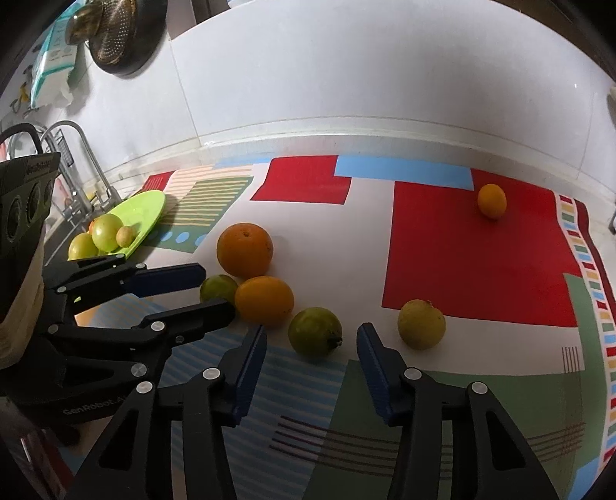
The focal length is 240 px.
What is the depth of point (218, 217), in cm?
23.7
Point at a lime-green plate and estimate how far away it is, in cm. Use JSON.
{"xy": [139, 212], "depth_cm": 28.0}
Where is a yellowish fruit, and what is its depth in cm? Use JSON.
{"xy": [422, 325], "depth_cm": 10.7}
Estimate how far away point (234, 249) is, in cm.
15.2
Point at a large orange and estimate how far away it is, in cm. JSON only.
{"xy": [245, 249], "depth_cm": 15.1}
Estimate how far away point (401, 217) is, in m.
0.20
